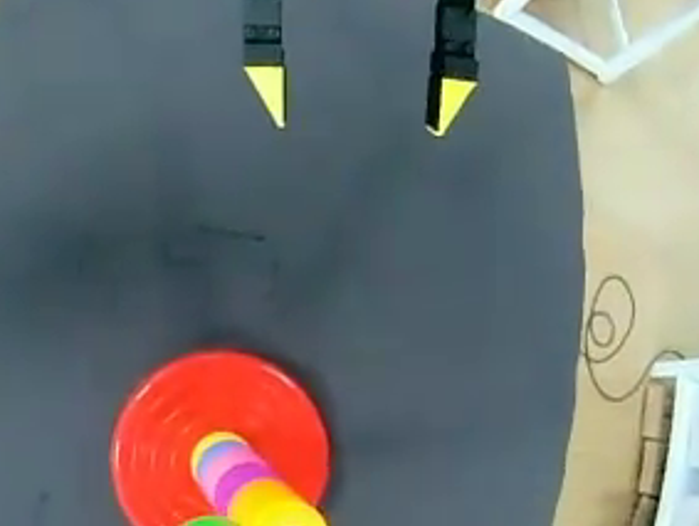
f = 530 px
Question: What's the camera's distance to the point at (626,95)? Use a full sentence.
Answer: Measured from the camera, the point at (626,95) is 67.7in away.

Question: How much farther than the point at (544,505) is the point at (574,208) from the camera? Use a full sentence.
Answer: The point at (574,208) is farther from the camera than the point at (544,505) by 3.4in.

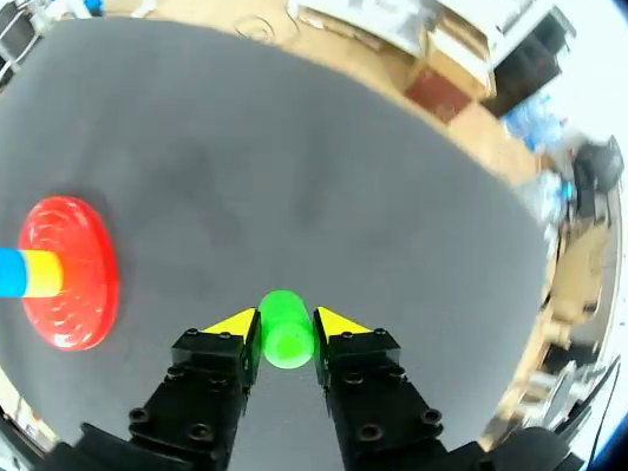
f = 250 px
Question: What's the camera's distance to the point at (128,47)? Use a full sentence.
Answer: Measured from the camera, the point at (128,47) is 7.9in away.

